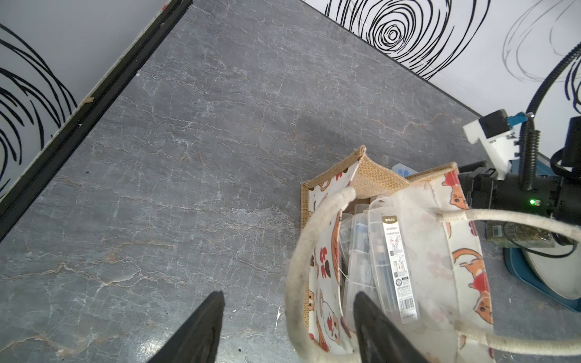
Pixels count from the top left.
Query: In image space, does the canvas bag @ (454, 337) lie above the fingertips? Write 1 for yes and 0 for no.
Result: 0
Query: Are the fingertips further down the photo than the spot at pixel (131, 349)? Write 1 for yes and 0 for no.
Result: 0
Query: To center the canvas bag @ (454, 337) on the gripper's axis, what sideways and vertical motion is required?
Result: right 17.7 centimeters / down 14.6 centimeters
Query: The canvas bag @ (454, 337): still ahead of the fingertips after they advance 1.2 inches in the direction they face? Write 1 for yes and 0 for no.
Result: 1
